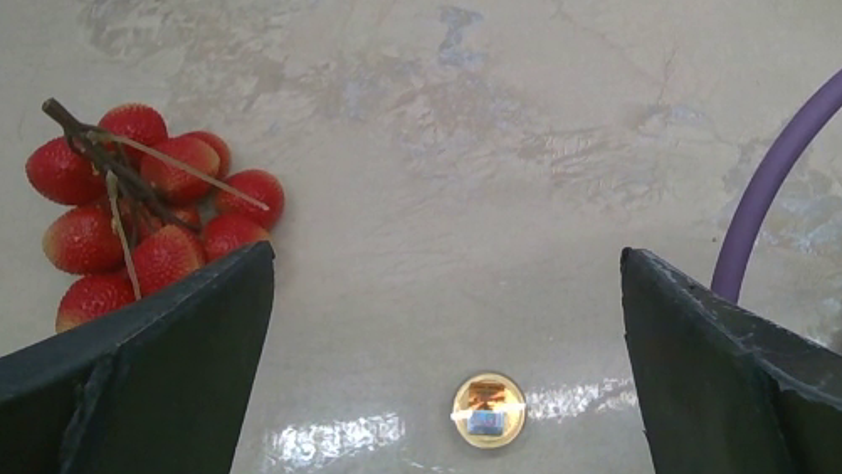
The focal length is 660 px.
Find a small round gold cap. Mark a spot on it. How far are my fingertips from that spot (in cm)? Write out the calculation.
Where the fingertips would meet: pixel (445, 261), depth ~ 14.8 cm
Small round gold cap: pixel (488, 409), depth ~ 33.1 cm
Forward = object depth - fingertip depth = 33.1 - 14.8 = 18.3 cm
Right of the fingertips ~ 1.2 cm
Down from the fingertips ~ 10.5 cm
Total distance = sqrt(forward**2 + right**2 + down**2) = sqrt(18.3**2 + 1.2**2 + 10.5**2) = 21.1 cm
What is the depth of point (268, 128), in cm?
43.3
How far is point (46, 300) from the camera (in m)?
0.378
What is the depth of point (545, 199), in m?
0.403
